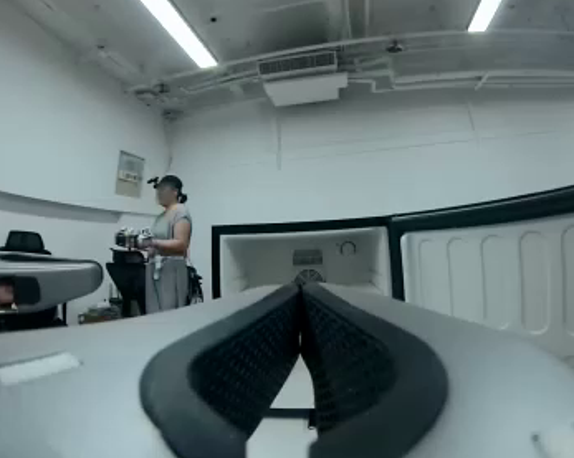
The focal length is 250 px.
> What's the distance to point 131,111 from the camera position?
2.755 meters.
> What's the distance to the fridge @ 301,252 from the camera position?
0.762 meters.
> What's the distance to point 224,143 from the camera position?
3.241 meters.
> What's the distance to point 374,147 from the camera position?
2.746 meters.
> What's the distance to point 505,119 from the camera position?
2.273 meters.
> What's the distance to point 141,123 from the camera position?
2.958 meters.
